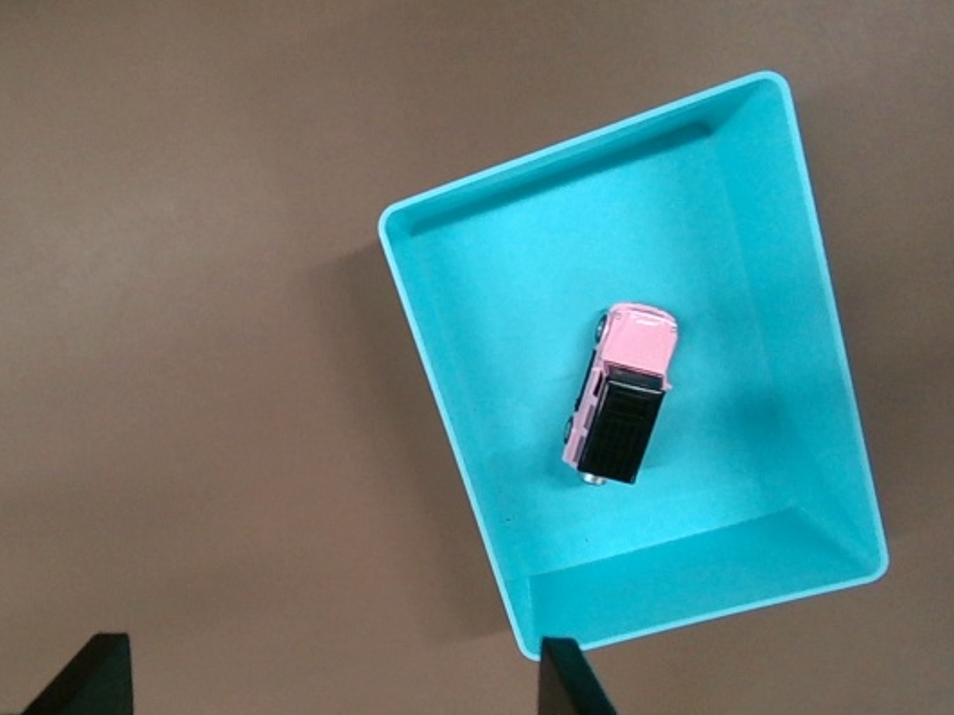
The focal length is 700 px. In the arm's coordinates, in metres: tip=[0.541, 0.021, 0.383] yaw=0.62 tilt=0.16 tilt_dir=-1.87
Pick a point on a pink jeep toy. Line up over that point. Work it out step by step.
Pink jeep toy: at (622, 394)
Spot straight below the gripper: (431, 372)
Offset right in the picture ≈ 0.134 m
Offset up in the picture ≈ -0.006 m
Picture right, in the arm's axes = (cos(yaw), sin(yaw)) = (cos(0.62), sin(0.62)) = (0.814, 0.581)
Picture up, in the arm's axes = (-sin(yaw), cos(yaw)) = (-0.581, 0.814)
Move = offset right × picture right + offset up × picture up = 0.134 × (0.814, 0.581) + (-0.006) × (-0.581, 0.814) = (0.113, 0.073) m
New position = tip + move = (0.541, 0.021) + (0.113, 0.073) = (0.654, 0.094) m
Distance to move = √(0.113² + 0.073²) = 0.135 m
Lined up already (within 0.02 m)? 0.135 ≥ 0.02, so no
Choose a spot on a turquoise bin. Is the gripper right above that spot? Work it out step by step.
Turquoise bin: at (442, 383)
Spot straight below the gripper: (431, 372)
Offset right in the picture ≈ 0.011 m
Offset up in the picture ≈ 0.005 m
Picture right, in the arm's axes = (cos(yaw), sin(yaw)) = (cos(0.62), sin(0.62)) = (0.814, 0.581)
Picture up, in the arm's axes = (-sin(yaw), cos(yaw)) = (-0.581, 0.814)
Move = offset right × picture right + offset up × picture up = 0.011 × (0.814, 0.581) + 0.005 × (-0.581, 0.814) = (0.006, 0.010) m
New position = tip + move = (0.541, 0.021) + (0.006, 0.010) = (0.547, 0.031) m
Distance to move = √(0.006² + 0.010²) = 0.012 m
Lined up (within 0.02 m)? 0.012 < 0.02, so yes
